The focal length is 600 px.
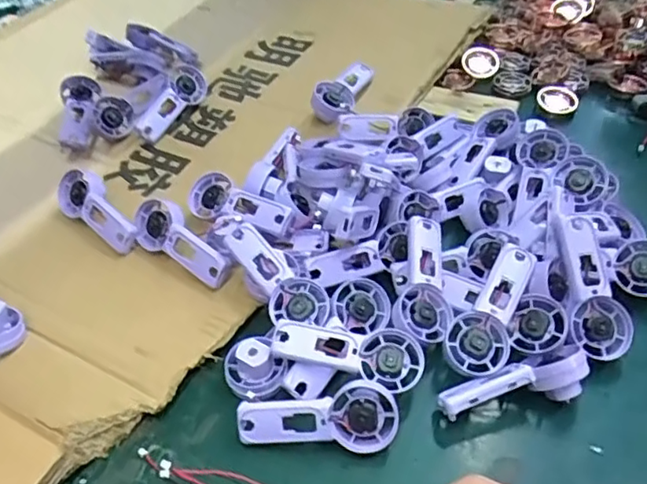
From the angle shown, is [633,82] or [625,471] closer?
[625,471]

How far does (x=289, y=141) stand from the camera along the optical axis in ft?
1.715

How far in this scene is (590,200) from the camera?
0.452 m

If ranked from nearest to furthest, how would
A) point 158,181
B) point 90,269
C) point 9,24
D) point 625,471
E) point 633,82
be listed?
point 625,471 < point 90,269 < point 158,181 < point 633,82 < point 9,24

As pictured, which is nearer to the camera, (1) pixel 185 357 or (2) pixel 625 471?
(2) pixel 625 471

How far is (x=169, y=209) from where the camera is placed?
17.80 inches

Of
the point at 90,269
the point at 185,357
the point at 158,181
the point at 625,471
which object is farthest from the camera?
the point at 158,181

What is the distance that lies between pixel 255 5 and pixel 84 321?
19.74 inches

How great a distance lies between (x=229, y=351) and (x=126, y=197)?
0.676 feet

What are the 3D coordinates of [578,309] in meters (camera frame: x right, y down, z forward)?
(0.165, 0.044, 0.386)

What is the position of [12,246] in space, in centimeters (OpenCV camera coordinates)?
(-25.1, 0.3, 48.1)

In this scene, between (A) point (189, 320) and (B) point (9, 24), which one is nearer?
(A) point (189, 320)

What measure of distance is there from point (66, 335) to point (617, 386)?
14.51 inches

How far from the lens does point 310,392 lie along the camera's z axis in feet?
1.224

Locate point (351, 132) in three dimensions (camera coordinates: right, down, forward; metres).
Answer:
(0.025, -0.097, 0.527)

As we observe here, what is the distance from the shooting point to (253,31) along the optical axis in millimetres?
762

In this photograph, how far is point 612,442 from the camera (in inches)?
13.94

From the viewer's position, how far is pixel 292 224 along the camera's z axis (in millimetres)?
455

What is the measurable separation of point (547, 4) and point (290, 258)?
1.616 feet

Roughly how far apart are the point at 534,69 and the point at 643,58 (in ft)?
0.385

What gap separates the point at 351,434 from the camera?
1.159ft

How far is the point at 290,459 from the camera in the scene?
1.169ft

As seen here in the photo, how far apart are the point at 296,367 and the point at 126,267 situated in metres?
0.168
